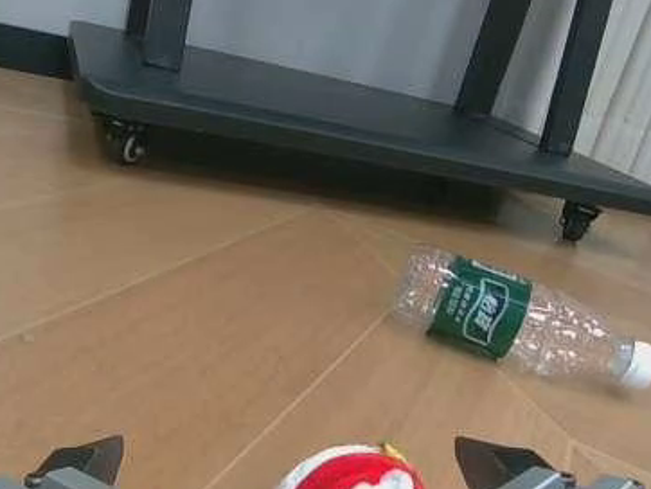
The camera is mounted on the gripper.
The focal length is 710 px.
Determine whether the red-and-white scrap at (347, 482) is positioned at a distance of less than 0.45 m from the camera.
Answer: yes
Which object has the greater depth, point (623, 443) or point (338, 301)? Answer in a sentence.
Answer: Looking at point (623, 443) and point (338, 301), the one further back is point (338, 301).
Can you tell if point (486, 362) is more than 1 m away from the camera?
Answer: no
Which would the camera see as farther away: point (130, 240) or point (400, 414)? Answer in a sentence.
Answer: Looking at point (130, 240) and point (400, 414), the one further back is point (130, 240).
